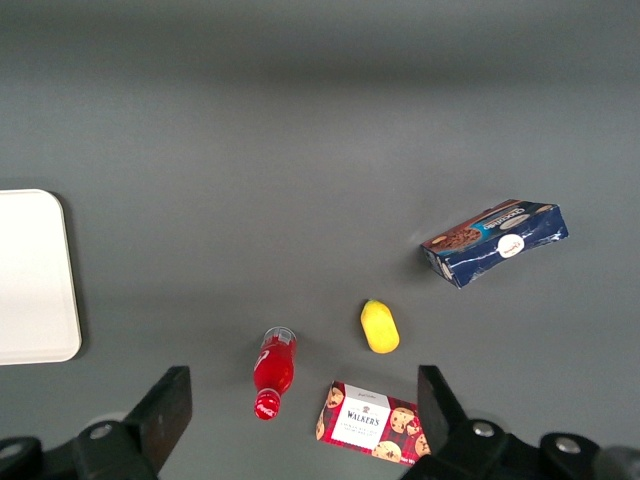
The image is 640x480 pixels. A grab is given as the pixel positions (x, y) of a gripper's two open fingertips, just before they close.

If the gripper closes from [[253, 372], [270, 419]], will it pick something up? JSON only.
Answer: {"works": true}

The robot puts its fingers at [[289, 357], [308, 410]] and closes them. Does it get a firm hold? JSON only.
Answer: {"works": false, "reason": "misses"}

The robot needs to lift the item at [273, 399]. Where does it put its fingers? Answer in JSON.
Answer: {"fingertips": [[249, 384], [290, 391]]}

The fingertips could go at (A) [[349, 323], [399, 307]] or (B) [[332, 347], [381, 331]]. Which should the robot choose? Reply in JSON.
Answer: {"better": "A", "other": "finger_hits_object"}

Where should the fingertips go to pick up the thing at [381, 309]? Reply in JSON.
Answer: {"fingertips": [[357, 331], [397, 316]]}

